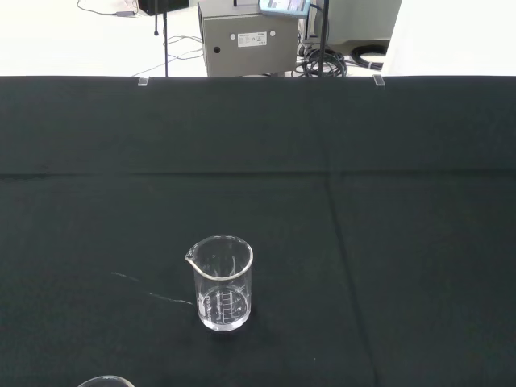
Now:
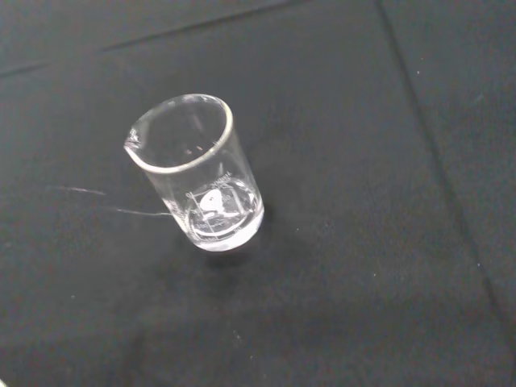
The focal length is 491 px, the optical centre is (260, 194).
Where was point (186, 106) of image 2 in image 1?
[227, 241]
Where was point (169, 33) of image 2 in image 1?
[186, 172]
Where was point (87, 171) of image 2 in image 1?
[127, 262]
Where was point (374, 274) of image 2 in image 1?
[315, 359]
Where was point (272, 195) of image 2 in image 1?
[256, 300]
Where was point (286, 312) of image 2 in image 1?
[263, 374]
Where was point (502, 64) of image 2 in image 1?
[395, 245]
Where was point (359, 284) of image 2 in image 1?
[306, 363]
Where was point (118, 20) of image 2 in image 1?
[146, 153]
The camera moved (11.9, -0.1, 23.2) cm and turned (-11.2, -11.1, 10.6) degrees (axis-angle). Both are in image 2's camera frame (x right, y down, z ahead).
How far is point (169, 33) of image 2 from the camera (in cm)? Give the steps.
Match in image 1: (186, 172)
Lens distortion: small
With the camera's turn undone = (186, 172) rotated by (11.2, 11.1, -10.6) degrees = (269, 80)
Shift in x = 269 - 169 = 100 px
Pixels from centre = 269 - 260 = 9 px
Depth = (focal length × move right - pixels from centre × move ahead) / shift = (491 × 11.9 - 9 × 23.2) / 100 = (5842.9 - 208.8) / 100 = 5634.1 / 100 = 56.3 cm
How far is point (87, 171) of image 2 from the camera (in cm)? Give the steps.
Match in image 1: (127, 262)
Lens distortion: small
With the camera's turn undone = (127, 262) rotated by (11.2, 11.1, -10.6) degrees = (231, 179)
Shift in x = 231 - 87 = 144 px
Pixels from centre = 231 - 260 = -29 px
Depth = (focal length × move right - pixels from centre × move ahead) / shift = (491 × 11.9 - (-29) × 23.2) / 144 = (5842.9 - (-672.8)) / 144 = 6515.7 / 144 = 45.2 cm
